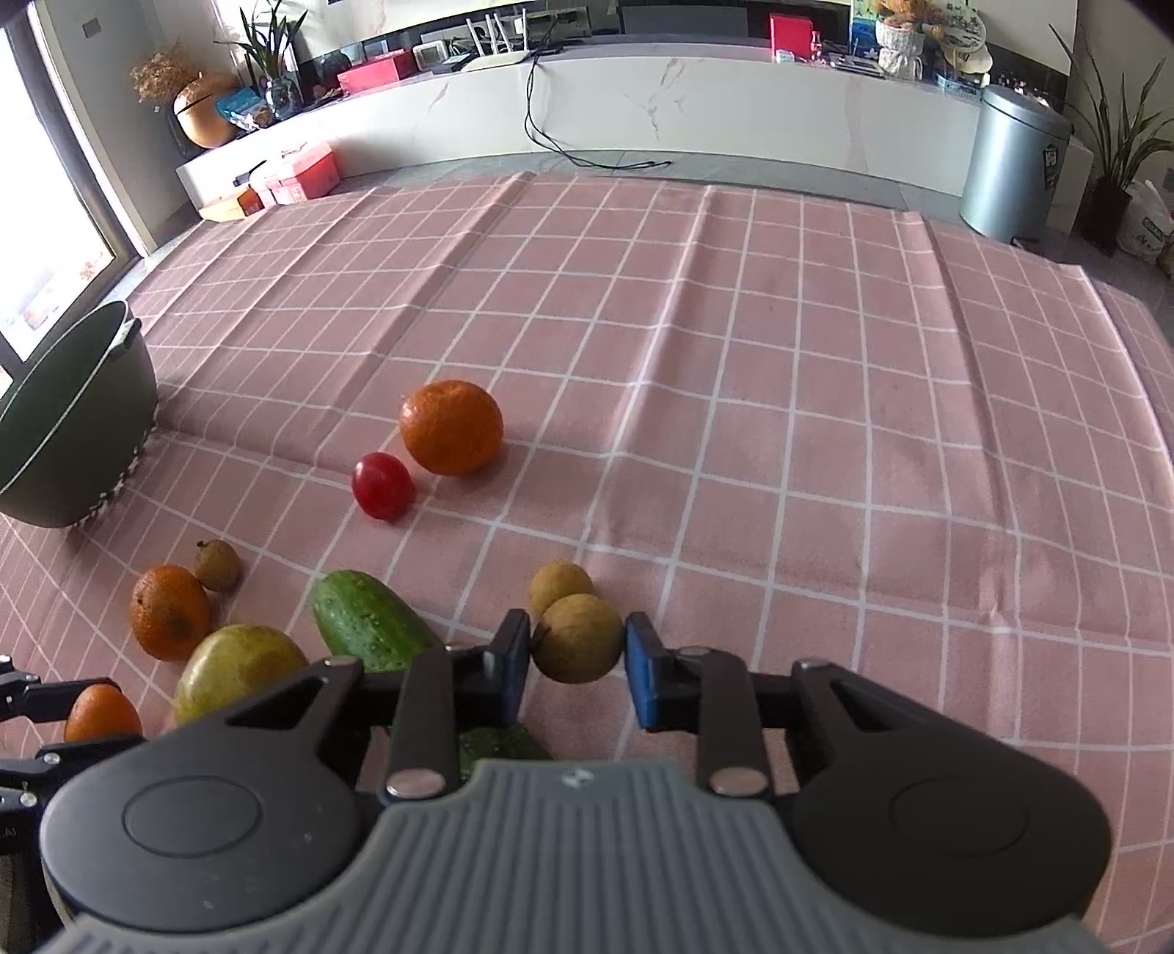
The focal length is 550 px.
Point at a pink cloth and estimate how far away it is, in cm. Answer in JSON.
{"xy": [878, 442], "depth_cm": 23.2}
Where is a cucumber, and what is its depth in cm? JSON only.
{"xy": [360, 617], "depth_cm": 18.1}
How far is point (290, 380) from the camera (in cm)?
32.0
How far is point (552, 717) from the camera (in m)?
0.186
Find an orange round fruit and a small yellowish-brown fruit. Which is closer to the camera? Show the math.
Orange round fruit: at (450, 425), depth ≈ 22.7 cm
Small yellowish-brown fruit: at (564, 577), depth ≈ 19.6 cm
Comparison: 19.6 < 22.7
Closer: small yellowish-brown fruit
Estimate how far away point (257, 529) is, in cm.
25.5
